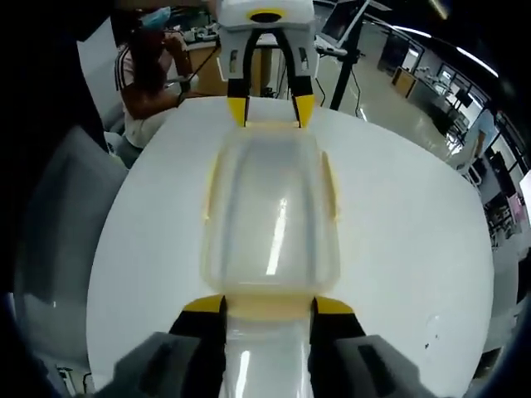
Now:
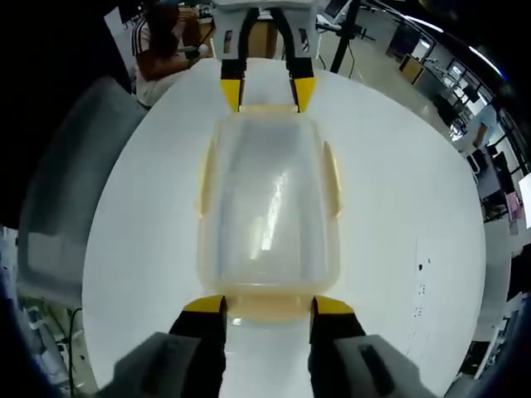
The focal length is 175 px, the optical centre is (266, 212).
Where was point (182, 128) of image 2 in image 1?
[159, 217]
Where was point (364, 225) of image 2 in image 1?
[374, 330]
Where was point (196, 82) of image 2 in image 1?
[176, 139]
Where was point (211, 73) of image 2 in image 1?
[194, 124]
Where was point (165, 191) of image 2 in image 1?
[153, 306]
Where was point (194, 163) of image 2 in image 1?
[179, 277]
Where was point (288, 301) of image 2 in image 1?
moved
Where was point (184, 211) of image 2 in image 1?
hidden
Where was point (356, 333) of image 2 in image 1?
on the gripper
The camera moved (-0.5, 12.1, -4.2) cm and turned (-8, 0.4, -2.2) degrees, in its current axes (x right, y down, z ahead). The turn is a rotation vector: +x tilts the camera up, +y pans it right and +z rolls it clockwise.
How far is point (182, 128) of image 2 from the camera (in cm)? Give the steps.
In image 1: (159, 217)
Lens distortion: too large to triangulate
Depth ≈ 25.7 cm
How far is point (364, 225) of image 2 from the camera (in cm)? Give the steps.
In image 1: (374, 330)
Lens distortion: too large to triangulate
Depth ≈ 22.6 cm
